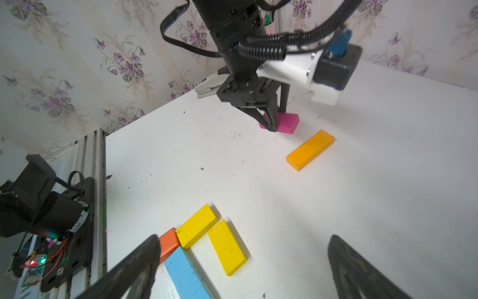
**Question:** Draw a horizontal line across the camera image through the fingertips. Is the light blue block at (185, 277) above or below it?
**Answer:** The light blue block at (185, 277) appears below the fingertips in the camera image.

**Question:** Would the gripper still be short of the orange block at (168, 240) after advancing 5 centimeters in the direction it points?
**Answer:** Yes.

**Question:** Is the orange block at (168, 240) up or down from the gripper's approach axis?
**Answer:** Shift down.

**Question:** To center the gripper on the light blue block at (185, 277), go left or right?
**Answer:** Left, judging by the image.

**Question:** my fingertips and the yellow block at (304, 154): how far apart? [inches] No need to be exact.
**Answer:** 9 inches.

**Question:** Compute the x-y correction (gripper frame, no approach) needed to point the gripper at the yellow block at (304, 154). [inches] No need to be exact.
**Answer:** Move 4 inches right and 2 inches down.

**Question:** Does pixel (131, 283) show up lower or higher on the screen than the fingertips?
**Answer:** Pixel (131, 283) is lower in the image.

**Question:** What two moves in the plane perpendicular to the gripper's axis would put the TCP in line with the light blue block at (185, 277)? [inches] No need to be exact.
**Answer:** Go 3 inches left and 6 inches down.

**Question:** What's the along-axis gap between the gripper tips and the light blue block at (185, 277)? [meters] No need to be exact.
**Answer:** 0.06 meters.

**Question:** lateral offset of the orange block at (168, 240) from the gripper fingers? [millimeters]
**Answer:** 110 millimeters left, roughly.

